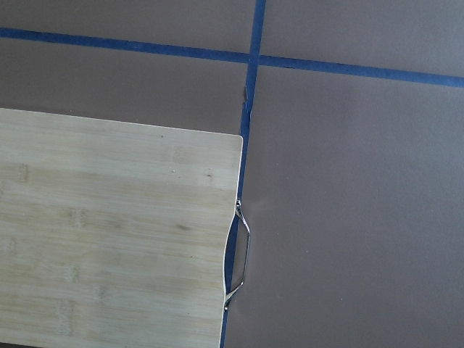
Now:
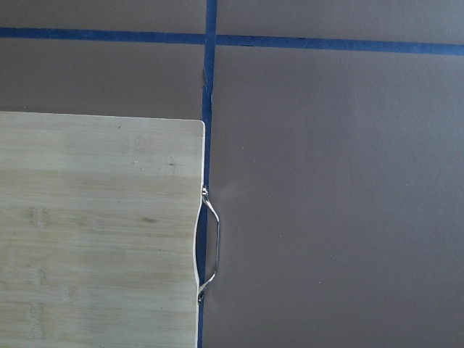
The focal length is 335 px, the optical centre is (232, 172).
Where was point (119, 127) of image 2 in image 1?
[161, 137]
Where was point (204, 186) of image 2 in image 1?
[238, 198]
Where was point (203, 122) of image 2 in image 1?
[242, 138]
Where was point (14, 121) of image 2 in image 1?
[61, 123]
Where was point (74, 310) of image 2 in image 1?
[103, 310]
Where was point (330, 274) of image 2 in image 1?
[352, 292]
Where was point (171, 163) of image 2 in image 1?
[209, 174]
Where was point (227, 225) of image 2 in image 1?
[256, 237]
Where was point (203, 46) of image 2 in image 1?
[246, 64]
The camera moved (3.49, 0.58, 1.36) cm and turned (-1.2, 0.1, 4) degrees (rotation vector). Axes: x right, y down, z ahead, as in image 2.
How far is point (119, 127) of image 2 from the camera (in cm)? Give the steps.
Same point in image 1: (161, 137)
Lens distortion: small
Without the rotation = (161, 137) rotated by (1.2, -0.1, -4) degrees = (158, 135)
Parallax in x = 158 − 119 = 39 px
Pixels from centre = 158 − 232 = -74 px
Depth = (focal length × move right − pixels from centre × move ahead) / parallax = (335 × 3.49 − (-74) × 1.36) / 39 = (1169.15 − (-100.64)) / 39 = 1269.79 / 39 = 32.6 cm
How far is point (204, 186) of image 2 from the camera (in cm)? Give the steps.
Same point in image 1: (238, 198)
Lens distortion: small
Without the rotation = (238, 198) rotated by (1.2, -0.1, -4) degrees = (239, 190)
Parallax in x = 239 − 204 = 35 px
Pixels from centre = 239 − 232 = 7 px
Depth = (focal length × move right − pixels from centre × move ahead) / parallax = (335 × 3.49 − 7 × 1.36) / 35 = (1169.15 − 9.52) / 35 = 1159.63 / 35 = 33.1 cm
